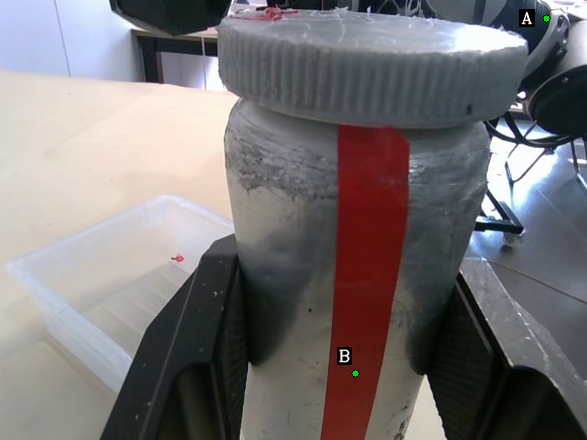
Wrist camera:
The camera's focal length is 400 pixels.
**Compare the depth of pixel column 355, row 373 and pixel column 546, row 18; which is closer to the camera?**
Pixel column 355, row 373

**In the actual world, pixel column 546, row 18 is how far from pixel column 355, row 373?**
31.0 centimeters

